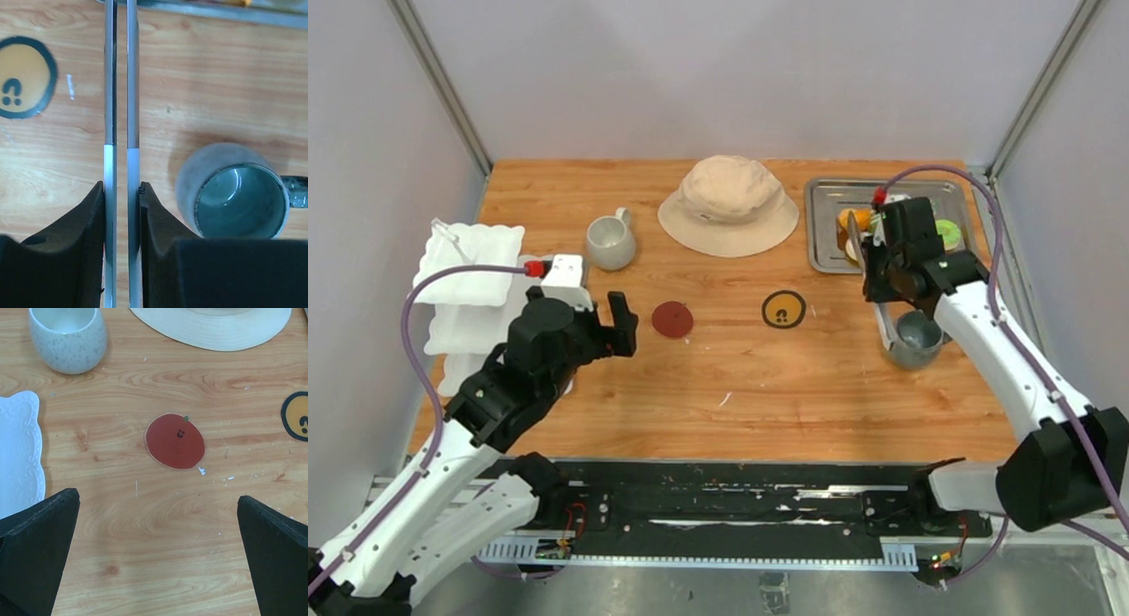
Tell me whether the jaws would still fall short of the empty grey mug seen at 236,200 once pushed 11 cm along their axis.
Nope.
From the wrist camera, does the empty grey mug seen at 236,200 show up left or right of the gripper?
Right.
